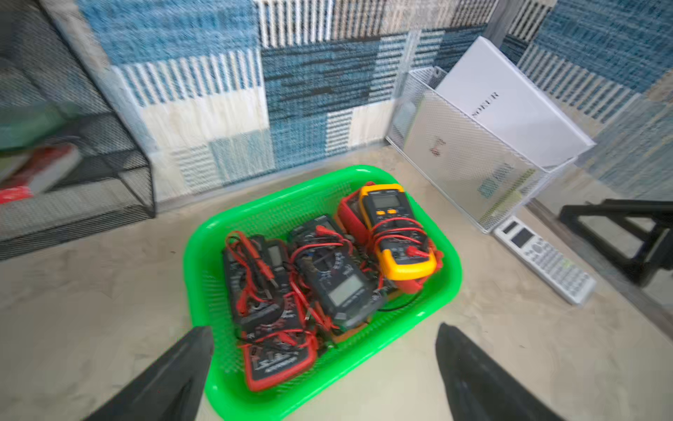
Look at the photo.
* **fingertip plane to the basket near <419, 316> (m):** 0.149
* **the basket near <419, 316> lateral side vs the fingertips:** right
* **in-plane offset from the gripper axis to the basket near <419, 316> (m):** right: 0.123; down: 0.173
